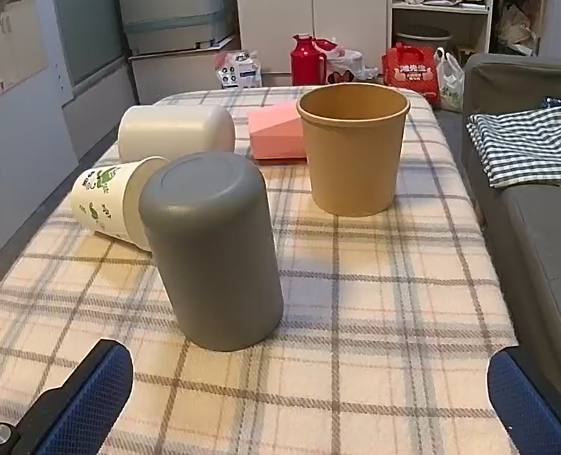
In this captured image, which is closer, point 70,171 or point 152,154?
point 152,154

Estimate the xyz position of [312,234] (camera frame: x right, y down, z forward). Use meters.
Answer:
(0.025, 0.005, 0.336)

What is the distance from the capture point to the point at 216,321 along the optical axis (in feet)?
0.779

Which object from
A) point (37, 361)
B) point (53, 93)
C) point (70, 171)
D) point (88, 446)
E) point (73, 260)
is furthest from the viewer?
point (70, 171)

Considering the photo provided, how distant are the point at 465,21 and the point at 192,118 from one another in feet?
6.518

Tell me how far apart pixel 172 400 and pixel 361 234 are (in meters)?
0.189

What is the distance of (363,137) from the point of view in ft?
0.981

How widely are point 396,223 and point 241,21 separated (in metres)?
1.832

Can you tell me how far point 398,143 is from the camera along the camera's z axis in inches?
12.56

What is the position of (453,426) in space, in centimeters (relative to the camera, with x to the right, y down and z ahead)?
(9.0, 10.6, 19.5)

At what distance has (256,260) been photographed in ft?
0.742

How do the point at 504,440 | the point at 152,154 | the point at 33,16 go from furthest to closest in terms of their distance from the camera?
the point at 33,16, the point at 152,154, the point at 504,440

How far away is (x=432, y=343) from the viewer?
24.0 cm

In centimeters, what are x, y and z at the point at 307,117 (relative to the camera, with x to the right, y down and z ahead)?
(1.9, -8.1, 31.0)

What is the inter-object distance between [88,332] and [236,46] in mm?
1963

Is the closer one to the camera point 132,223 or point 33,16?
point 132,223

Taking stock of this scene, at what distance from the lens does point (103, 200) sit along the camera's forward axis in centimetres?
30.7

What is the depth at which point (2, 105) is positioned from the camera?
1.180 metres

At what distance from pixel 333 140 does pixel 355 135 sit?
1.7 cm

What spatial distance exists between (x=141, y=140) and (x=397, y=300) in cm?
27.4

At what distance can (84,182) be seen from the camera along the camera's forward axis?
0.329m

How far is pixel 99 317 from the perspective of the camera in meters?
0.281

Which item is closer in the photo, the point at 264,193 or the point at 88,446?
the point at 88,446
